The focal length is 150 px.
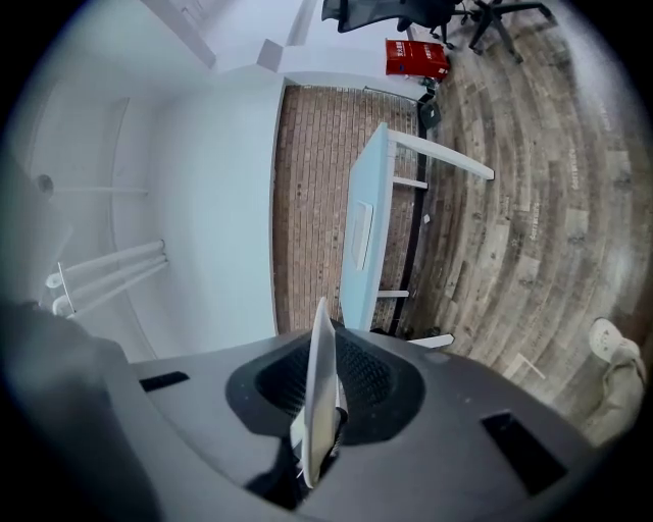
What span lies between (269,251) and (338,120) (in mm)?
1434

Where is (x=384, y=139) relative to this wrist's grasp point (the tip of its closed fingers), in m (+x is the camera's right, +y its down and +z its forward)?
(0.249, -0.570, 0.442)

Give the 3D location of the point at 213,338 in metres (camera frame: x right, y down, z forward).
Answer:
(-1.584, 1.118, 1.704)

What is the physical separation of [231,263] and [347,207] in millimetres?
1278

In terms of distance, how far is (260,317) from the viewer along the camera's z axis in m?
1.60

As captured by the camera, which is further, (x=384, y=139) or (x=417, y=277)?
(x=417, y=277)

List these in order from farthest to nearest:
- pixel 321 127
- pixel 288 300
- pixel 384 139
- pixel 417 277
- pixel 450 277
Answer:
pixel 288 300, pixel 417 277, pixel 321 127, pixel 450 277, pixel 384 139

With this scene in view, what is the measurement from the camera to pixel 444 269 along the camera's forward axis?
1.11 m

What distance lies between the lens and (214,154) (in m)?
1.13

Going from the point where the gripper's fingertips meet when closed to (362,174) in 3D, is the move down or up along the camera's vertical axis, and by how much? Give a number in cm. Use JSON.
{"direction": "up", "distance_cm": 55.4}

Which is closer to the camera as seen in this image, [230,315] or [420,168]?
[420,168]

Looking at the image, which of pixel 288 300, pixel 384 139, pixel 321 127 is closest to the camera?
pixel 384 139

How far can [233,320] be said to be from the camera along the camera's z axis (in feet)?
5.27

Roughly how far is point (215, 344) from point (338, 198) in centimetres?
247.4

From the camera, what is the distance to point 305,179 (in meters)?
1.36

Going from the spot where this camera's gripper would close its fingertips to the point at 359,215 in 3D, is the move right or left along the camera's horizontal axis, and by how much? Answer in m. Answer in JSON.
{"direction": "right", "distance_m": 0.172}

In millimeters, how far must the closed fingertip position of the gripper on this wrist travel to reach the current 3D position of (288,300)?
1717

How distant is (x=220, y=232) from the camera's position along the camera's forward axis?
133.3 centimetres

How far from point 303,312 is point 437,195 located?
186.8 centimetres

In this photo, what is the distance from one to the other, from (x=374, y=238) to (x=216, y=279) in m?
1.66

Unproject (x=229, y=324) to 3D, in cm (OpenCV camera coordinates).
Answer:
(-122.1, 81.8, 162.5)

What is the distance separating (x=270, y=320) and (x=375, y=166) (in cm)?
172.3

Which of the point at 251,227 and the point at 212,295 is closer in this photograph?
the point at 251,227

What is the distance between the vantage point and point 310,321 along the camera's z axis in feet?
5.89

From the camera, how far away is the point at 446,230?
3.602ft

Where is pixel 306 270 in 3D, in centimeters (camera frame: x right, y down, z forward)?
(-22.7, 12.9, 160.4)

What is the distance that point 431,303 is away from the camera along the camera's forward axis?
124.1 centimetres
